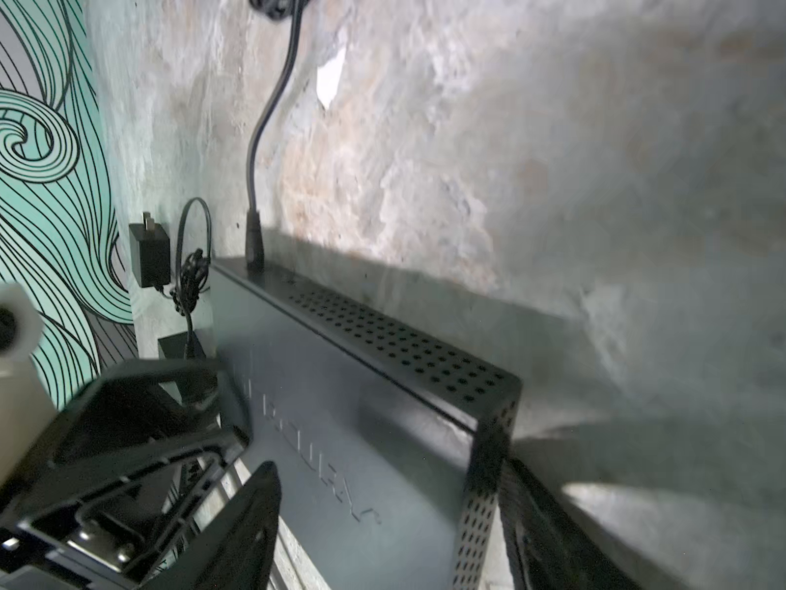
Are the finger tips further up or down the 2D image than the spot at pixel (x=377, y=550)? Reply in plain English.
The finger tips are further up in the 2D image.
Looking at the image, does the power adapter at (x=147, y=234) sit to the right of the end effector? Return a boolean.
false
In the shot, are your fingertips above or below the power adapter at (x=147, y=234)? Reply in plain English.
In the shot, the fingertips are below the power adapter at (x=147, y=234).
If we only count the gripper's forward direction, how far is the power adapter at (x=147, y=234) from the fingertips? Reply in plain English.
Along the tool axis, the power adapter at (x=147, y=234) sits beyond the tool tip by 23.9 centimetres.
